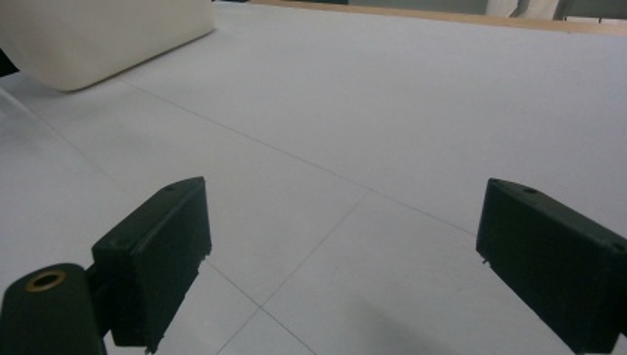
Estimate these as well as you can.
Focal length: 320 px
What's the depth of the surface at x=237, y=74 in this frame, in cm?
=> 34.8
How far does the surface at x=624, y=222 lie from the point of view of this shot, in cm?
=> 15.6
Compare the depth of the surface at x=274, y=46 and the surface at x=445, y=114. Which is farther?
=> surface at x=274, y=46
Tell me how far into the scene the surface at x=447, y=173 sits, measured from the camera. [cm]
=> 19.9
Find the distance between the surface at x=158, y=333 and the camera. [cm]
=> 7.2
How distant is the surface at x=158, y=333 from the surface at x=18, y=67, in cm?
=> 45.6
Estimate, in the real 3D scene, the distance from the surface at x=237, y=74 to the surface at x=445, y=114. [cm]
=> 22.0
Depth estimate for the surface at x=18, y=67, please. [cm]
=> 36.9
